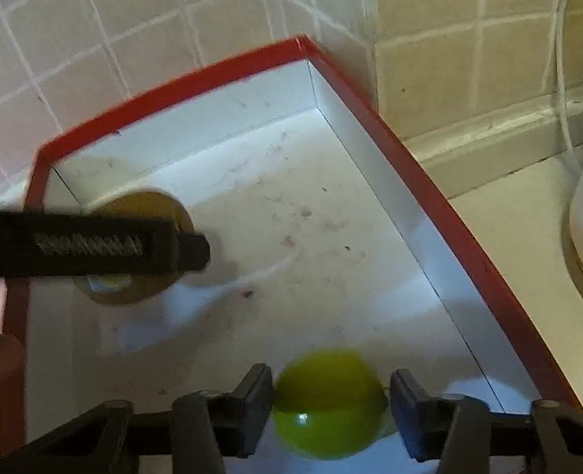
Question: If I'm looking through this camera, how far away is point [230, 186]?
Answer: 12.3 inches.

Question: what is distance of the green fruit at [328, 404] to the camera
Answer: 5.0 inches.

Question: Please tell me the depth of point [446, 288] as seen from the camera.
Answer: 8.0 inches.

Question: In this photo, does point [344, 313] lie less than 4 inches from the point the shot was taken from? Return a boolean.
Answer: False

